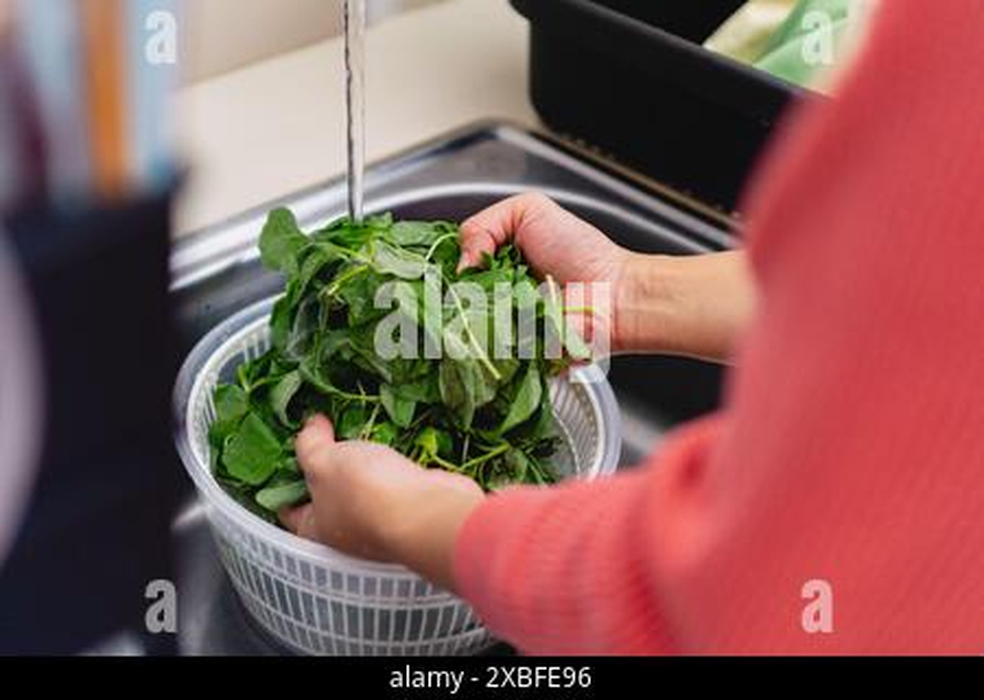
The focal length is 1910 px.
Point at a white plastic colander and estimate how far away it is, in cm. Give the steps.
Location: (329, 576)
Edges: (211, 519), (613, 471)
Apparent size = √((613 - 211)² + (519 - 471)²) = 405 px
Actual size ≈ 23.0 cm
Depth = focal length · actual size / apparent size = 1910 · 23.0 / 405 = 108.5 cm
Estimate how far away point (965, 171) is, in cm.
78.0
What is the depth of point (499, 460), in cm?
111.5
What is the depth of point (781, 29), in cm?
138.5
